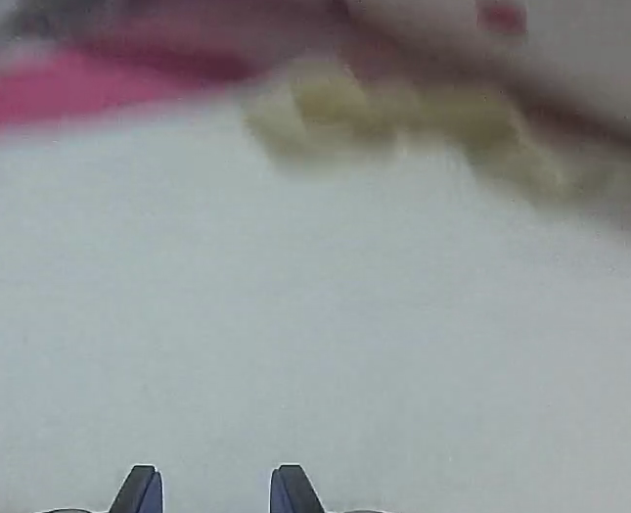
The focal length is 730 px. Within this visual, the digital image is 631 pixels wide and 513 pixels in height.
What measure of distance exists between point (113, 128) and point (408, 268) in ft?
0.52

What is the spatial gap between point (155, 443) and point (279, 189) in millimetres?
132

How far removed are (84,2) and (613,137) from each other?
35.3cm

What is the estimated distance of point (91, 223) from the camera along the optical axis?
0.25 metres

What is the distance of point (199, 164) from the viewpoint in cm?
29.0

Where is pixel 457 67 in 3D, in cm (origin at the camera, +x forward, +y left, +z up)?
(31.5, -6.4, 8.4)

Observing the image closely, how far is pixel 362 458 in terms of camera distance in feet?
0.55

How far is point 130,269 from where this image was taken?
22.5 cm

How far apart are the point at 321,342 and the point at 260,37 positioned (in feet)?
0.76

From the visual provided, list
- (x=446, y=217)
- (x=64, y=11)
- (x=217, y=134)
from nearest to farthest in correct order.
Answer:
(x=446, y=217)
(x=217, y=134)
(x=64, y=11)

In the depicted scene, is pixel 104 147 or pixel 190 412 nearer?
pixel 190 412

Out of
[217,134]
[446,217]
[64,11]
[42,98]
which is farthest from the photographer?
[64,11]

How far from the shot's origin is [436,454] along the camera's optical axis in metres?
0.17

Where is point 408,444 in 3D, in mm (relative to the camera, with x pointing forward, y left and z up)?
(170, -23, -44)

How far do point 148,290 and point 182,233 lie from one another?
1.35 inches

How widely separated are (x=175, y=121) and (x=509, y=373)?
0.20 m

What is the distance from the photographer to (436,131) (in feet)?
1.00

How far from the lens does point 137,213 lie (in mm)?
254

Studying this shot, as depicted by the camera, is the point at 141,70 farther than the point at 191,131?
Yes

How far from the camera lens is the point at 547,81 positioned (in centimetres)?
28.5

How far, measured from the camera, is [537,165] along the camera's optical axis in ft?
0.94

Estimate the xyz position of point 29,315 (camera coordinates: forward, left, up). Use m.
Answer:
(0.205, 0.084, -0.017)

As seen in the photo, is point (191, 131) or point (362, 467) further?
point (191, 131)
